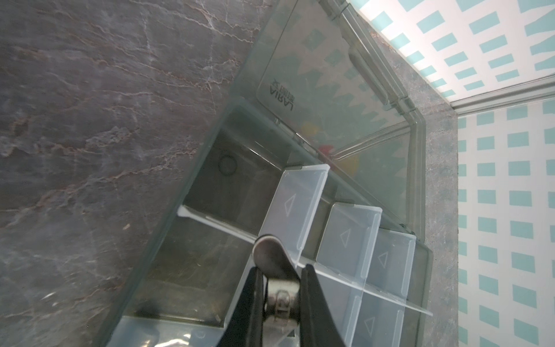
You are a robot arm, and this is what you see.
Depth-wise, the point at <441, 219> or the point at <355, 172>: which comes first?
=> The point at <355, 172>
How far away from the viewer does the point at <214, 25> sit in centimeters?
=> 15.5 cm
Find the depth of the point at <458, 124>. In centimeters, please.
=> 52.0 cm
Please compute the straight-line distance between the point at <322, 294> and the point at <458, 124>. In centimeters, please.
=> 66.3 cm
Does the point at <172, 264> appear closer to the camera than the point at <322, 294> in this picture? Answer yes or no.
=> No
